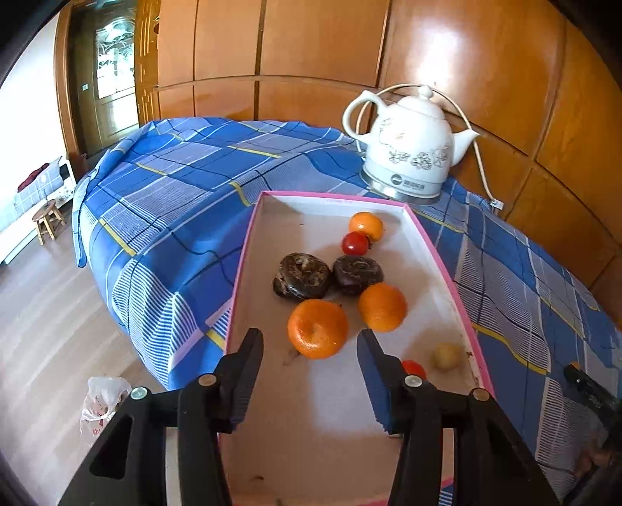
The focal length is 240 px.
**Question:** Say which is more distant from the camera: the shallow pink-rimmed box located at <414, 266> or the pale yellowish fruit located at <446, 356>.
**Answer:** That would be the shallow pink-rimmed box.

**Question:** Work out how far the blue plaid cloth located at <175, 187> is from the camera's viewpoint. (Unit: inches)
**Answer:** That's 13.1 inches.

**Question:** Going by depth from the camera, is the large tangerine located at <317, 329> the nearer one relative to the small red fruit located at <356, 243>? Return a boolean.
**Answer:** True

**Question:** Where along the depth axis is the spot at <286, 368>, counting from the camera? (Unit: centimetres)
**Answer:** That's 16.1 centimetres.

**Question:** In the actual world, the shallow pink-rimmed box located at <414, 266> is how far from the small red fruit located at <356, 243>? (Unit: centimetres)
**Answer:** Around 7.5 centimetres, point to point.

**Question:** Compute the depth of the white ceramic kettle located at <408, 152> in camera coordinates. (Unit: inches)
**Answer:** 11.8 inches or so.

